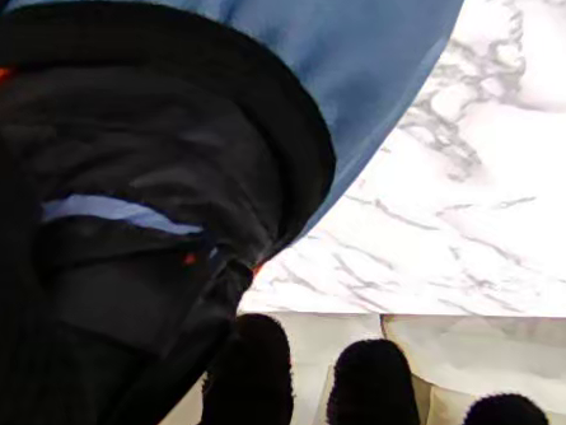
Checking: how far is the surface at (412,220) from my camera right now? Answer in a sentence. The camera is separated from the surface at (412,220) by 14.6 in.
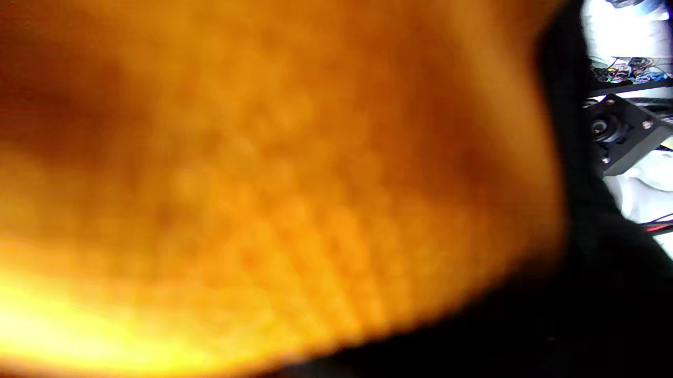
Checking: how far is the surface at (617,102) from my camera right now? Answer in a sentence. The camera is separated from the surface at (617,102) by 7.3 in.
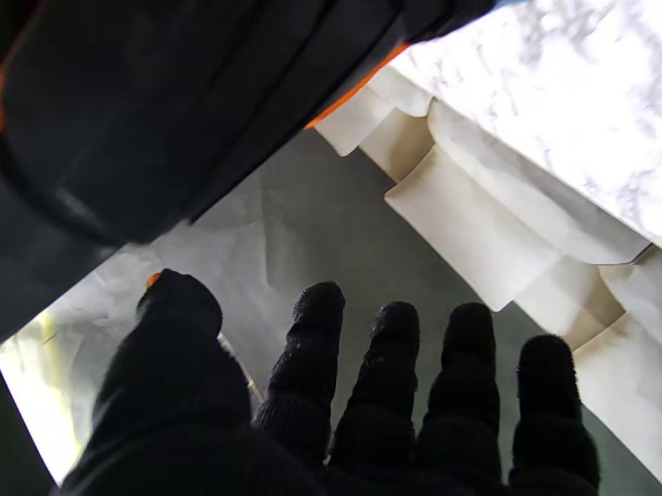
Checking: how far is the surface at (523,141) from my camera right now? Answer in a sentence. The camera is separated from the surface at (523,141) by 16.6 in.
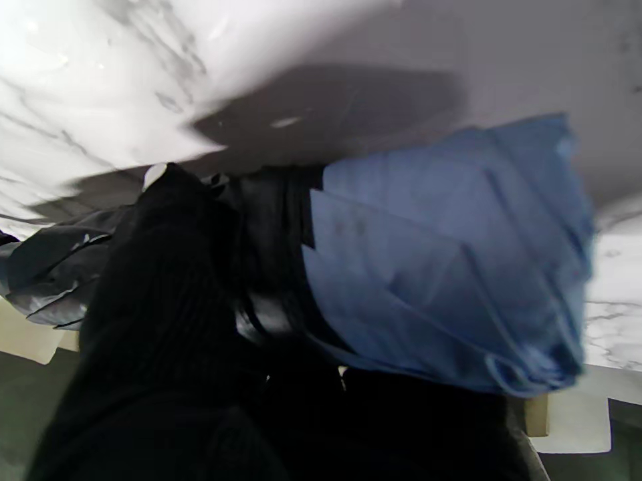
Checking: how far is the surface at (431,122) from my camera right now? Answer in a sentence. The camera is separated from the surface at (431,122) by 3.5 in.
